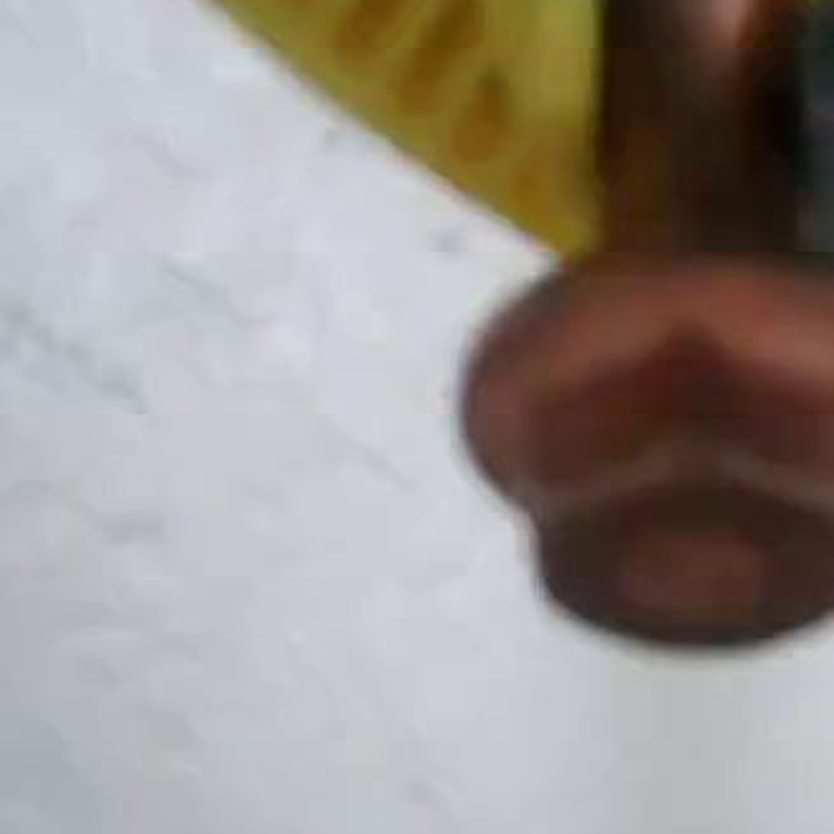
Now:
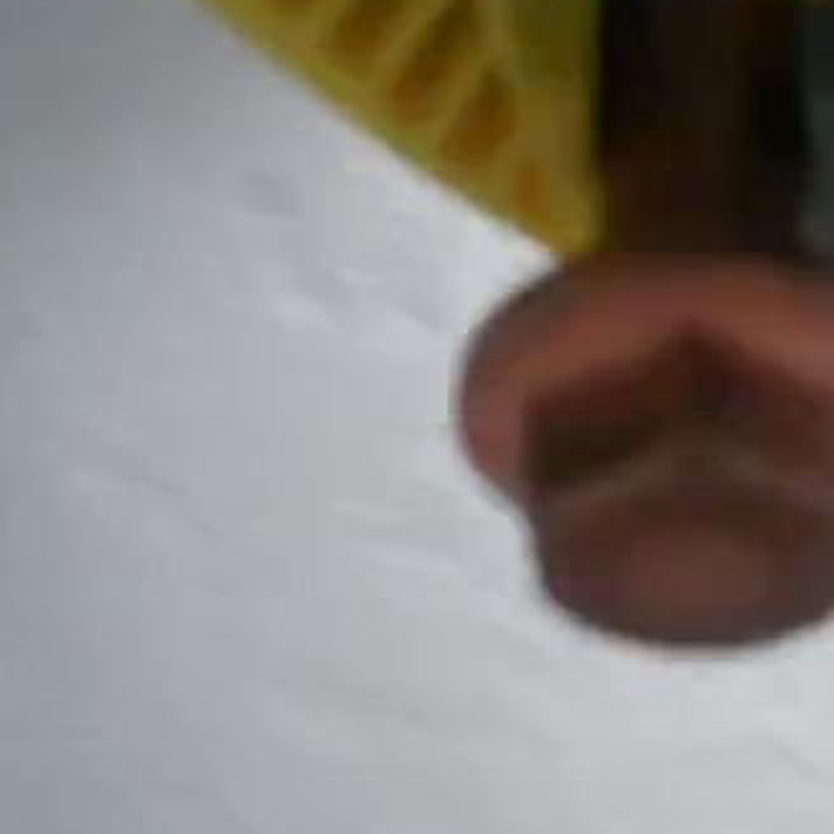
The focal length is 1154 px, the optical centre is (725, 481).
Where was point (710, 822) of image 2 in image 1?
out of view
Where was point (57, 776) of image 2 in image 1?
out of view
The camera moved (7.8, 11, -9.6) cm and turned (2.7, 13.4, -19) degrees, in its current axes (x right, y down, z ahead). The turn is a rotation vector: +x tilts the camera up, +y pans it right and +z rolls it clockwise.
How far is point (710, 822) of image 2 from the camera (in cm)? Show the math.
Same point in image 1: out of view, so can't triangulate
Depth ≈ 28.5 cm
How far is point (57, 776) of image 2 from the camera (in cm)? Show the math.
Same point in image 1: out of view, so can't triangulate
Depth ≈ 32.2 cm
